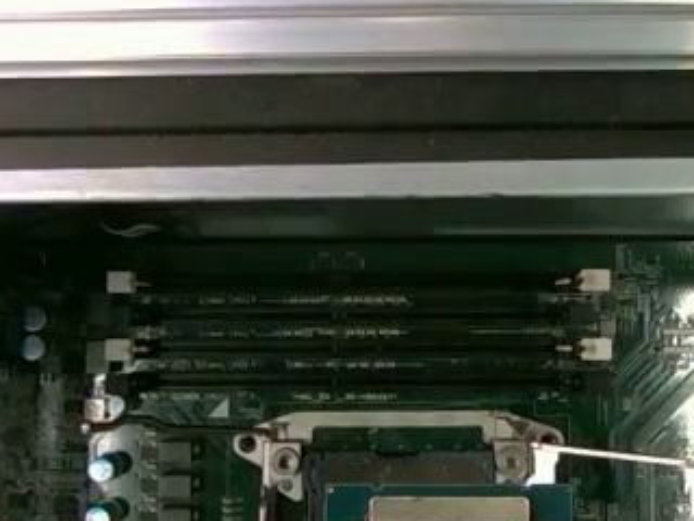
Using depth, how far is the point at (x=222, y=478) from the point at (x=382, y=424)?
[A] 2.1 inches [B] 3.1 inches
A
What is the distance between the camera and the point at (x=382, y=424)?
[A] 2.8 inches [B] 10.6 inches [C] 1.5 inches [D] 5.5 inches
B
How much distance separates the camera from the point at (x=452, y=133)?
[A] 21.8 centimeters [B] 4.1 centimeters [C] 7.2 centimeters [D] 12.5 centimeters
D
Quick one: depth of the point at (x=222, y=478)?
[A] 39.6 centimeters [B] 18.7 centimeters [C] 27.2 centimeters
C
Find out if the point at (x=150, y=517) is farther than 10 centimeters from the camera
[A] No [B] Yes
B
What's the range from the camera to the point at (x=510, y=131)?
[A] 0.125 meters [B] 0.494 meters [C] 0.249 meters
A
